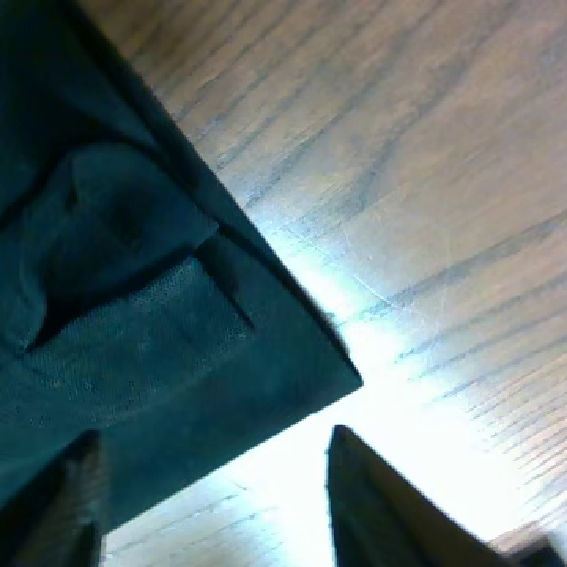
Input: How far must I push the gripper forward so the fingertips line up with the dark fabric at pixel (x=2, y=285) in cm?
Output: 6.5
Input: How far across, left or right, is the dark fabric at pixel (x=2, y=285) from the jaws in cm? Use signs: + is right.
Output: -6.3
